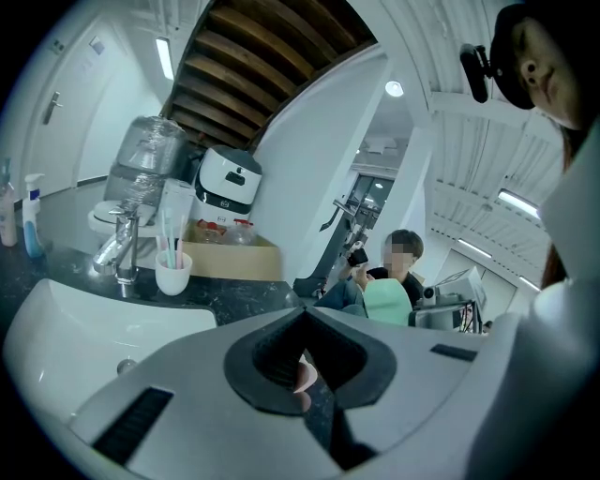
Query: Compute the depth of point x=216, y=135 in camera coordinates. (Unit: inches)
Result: Point x=216, y=135 sits about 61.8 in away.
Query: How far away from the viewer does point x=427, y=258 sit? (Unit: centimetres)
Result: Approximately 463.4 cm.
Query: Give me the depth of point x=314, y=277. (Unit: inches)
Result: Maybe 56.3 in.
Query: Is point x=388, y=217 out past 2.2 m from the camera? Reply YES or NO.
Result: NO
